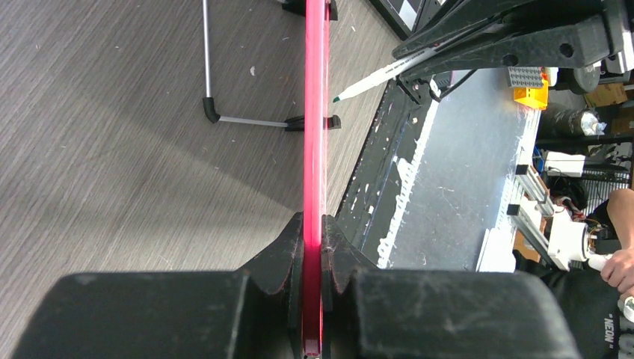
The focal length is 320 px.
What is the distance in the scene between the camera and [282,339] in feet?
0.194

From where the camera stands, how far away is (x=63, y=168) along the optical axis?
256mm

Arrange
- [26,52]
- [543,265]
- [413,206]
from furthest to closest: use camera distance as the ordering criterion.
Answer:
[543,265] → [413,206] → [26,52]

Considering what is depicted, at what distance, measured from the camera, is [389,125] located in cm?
50.9

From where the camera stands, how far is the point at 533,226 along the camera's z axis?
2.810 ft

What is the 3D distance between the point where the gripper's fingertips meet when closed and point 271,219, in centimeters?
23.4

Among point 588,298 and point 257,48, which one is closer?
point 257,48

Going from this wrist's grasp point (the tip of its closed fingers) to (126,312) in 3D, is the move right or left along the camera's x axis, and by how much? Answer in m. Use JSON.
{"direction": "left", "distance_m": 0.016}

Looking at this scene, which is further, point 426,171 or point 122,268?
point 426,171

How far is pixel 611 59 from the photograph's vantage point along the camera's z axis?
0.159 meters

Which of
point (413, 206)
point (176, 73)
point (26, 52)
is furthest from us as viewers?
point (413, 206)

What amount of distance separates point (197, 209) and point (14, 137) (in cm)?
14.8

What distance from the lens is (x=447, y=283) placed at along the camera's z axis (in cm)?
3.3

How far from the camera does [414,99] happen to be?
543 mm

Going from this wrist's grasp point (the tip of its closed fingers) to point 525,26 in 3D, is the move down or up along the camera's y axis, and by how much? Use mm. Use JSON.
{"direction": "up", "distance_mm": 106}

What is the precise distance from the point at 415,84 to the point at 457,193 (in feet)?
0.790

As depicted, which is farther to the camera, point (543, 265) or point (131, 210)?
point (543, 265)

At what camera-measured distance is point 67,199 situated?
258mm

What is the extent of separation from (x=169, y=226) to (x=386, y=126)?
0.342 metres

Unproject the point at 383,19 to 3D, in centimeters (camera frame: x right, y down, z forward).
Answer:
(10.3, -25.2, 49.9)

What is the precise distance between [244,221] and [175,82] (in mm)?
157

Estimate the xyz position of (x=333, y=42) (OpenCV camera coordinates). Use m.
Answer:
(0.023, -0.189, 0.437)

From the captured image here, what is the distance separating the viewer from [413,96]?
0.539 m

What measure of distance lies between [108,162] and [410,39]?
265 mm

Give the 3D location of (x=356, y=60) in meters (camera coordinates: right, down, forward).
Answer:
(0.058, -0.175, 0.464)

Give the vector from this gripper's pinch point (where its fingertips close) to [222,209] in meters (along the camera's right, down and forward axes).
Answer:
(-0.097, 0.012, 0.190)

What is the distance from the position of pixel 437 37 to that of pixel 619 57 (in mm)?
92
